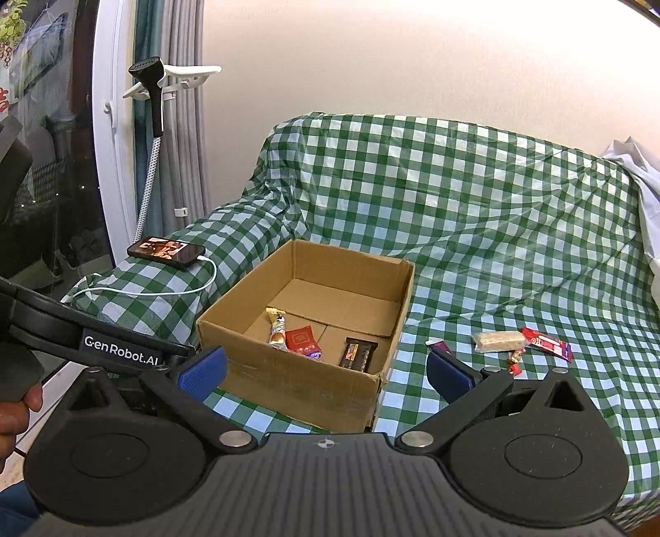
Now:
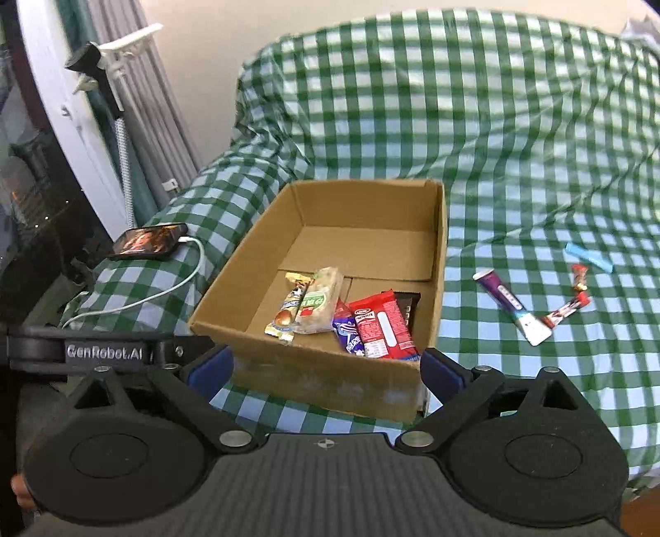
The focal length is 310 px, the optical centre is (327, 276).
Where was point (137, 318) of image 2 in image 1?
[150, 306]
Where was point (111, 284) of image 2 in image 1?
[129, 274]
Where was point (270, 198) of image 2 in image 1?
[270, 249]
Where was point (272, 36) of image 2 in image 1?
[307, 110]
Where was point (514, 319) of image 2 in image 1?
hidden
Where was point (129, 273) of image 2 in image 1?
[148, 270]
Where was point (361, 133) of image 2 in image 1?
[357, 213]
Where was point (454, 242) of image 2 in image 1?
[415, 315]
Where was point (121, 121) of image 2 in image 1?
[159, 140]
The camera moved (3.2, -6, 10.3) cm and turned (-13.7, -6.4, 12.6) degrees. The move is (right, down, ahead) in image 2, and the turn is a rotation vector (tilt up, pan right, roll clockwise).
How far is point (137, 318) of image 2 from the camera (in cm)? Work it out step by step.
Match in image 1: (150, 306)
Lens distortion: too large to triangulate
Estimated depth ≈ 35.6 cm
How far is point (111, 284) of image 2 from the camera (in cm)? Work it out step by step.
Match in image 1: (129, 274)
Lens distortion: too large to triangulate
Estimated depth ≈ 38.4 cm
